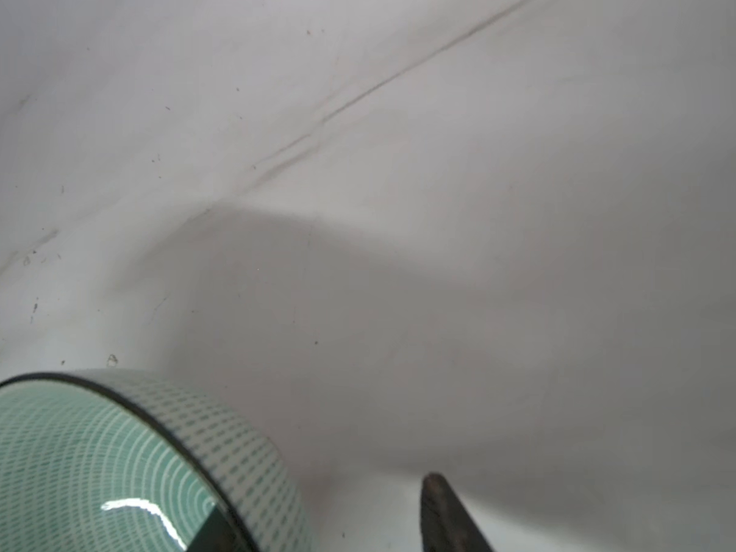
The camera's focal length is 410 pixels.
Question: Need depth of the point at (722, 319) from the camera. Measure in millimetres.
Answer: ~97mm

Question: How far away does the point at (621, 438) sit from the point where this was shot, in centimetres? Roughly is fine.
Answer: ~11cm

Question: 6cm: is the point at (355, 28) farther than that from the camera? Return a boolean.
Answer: true

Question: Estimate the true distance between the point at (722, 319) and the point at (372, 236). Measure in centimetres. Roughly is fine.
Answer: ~8cm

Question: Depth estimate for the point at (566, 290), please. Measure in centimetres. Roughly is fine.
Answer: ~10cm

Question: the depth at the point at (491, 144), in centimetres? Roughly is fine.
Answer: ~11cm

